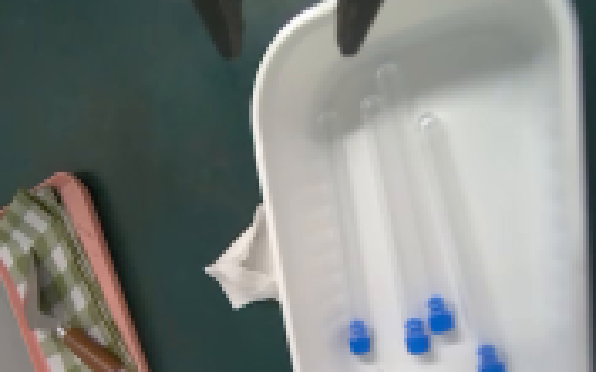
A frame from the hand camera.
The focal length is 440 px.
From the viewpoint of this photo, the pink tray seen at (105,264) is 43.9 centimeters away.
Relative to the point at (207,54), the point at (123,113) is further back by 5.5 centimeters.
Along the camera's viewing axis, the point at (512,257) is 26.2 centimeters out.
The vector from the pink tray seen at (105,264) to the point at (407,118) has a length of 32.5 centimeters.
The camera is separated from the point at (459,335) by 28.0 centimeters.
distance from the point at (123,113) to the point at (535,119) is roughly 33.5 centimeters
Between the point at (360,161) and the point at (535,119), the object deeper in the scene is the point at (360,161).
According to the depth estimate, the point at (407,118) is 28.8 centimeters from the camera.
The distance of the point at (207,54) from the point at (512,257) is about 26.0 centimeters.
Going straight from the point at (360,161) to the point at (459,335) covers 12.7 centimeters.
